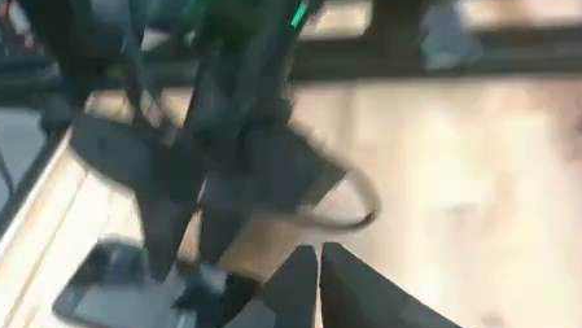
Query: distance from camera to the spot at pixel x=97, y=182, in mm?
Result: ~402 mm
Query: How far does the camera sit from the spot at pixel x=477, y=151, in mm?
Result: ~382 mm
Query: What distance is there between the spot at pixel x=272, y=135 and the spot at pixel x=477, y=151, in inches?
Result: ~8.5 in
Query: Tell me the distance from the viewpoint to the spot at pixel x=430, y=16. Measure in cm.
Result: ~47.2 cm
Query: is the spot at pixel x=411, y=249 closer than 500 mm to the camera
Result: Yep
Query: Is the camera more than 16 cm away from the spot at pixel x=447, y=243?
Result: Yep
